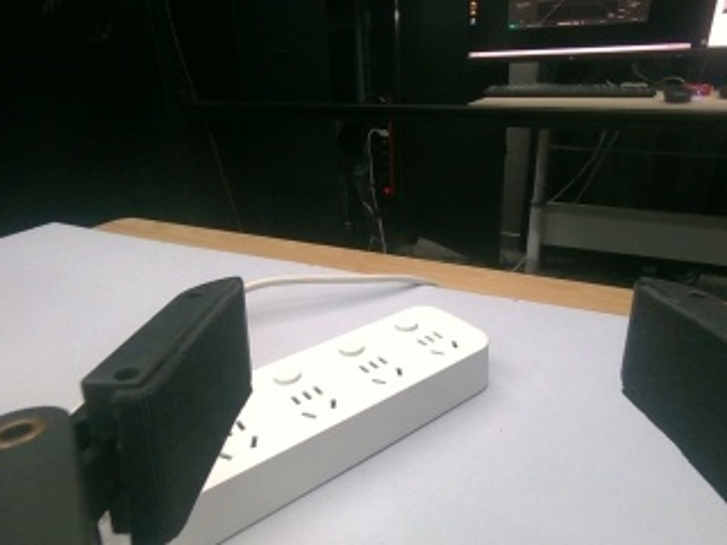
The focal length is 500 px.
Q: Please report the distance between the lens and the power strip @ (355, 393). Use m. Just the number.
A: 0.250
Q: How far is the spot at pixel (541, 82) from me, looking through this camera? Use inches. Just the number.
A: 68.9
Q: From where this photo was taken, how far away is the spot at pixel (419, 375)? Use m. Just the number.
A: 0.262
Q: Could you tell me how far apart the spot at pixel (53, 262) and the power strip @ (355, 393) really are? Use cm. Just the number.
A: 43.2
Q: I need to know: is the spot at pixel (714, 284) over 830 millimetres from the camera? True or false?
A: True.
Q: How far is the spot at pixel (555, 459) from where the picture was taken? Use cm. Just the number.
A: 24.1
